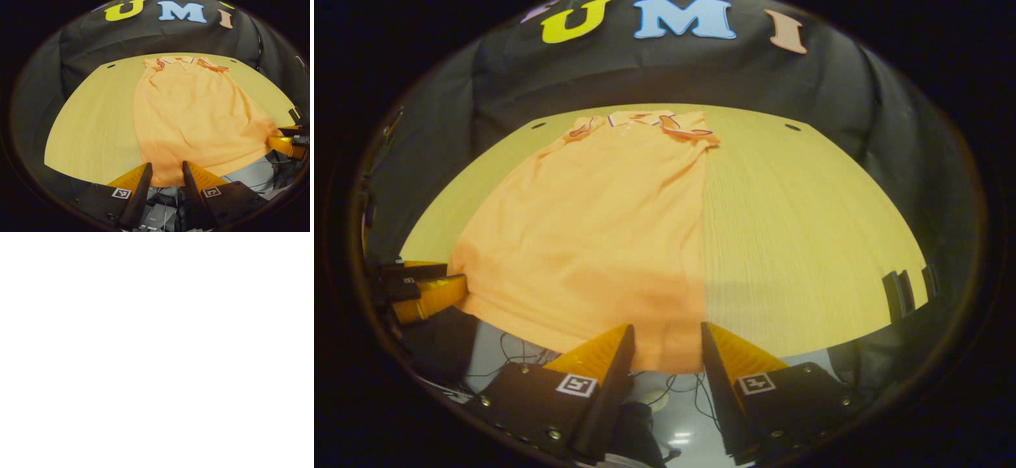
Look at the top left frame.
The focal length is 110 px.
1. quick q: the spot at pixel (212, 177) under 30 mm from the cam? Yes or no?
no
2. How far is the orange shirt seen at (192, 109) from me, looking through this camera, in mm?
~218 mm
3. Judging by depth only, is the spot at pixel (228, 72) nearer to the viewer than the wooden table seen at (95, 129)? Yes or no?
no
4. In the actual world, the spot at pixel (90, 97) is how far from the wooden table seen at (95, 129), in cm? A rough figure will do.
~18 cm
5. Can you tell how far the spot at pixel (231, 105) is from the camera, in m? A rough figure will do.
~0.21 m
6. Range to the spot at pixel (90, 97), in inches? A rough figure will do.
~12 in
